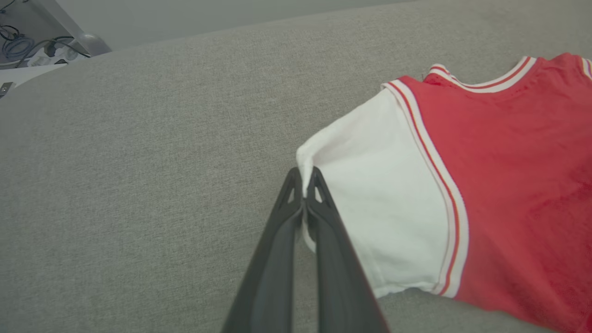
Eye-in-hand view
depth offset the point at column 476, row 70 relative to the point at column 408, row 274 (centimeters): 9.9
viewer distance to the point at column 89, row 266 (centimeters): 17.1
distance from camera to the point at column 213, row 62 (centimeters): 25.5
